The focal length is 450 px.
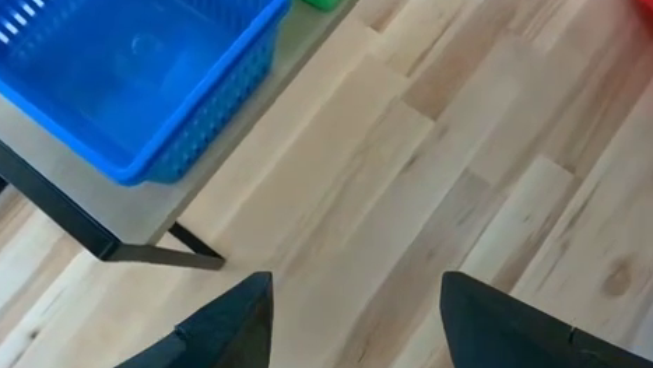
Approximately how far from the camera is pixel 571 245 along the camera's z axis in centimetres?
37.4

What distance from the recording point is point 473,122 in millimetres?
408

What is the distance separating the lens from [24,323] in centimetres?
36.9

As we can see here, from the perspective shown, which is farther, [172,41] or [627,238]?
[627,238]

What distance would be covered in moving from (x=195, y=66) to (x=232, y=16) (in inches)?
1.35

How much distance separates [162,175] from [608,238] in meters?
0.355

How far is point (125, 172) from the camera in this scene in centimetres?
17.9

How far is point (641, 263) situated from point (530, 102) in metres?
0.164

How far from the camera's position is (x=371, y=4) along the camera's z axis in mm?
444

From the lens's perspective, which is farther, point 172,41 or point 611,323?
point 611,323

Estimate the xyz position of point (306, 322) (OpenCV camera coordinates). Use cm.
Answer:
(-1.6, 11.3, 36.4)

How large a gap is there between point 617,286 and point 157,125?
0.368 m

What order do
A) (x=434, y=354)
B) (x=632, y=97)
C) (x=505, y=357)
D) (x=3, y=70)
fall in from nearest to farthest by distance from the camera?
1. (x=505, y=357)
2. (x=3, y=70)
3. (x=434, y=354)
4. (x=632, y=97)

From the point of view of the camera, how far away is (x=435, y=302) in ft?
1.198

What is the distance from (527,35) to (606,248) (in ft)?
0.672

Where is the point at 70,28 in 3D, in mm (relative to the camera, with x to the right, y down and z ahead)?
(-146, -88, 262)

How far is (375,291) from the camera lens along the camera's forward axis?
0.369m

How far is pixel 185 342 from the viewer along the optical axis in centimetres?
6.7

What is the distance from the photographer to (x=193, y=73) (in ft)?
0.826

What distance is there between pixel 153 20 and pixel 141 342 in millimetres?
251

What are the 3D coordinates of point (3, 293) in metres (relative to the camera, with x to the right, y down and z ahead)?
(-0.277, 0.093, 0.376)

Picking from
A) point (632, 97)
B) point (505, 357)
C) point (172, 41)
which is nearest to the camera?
point (505, 357)

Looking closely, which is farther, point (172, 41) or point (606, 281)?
point (606, 281)
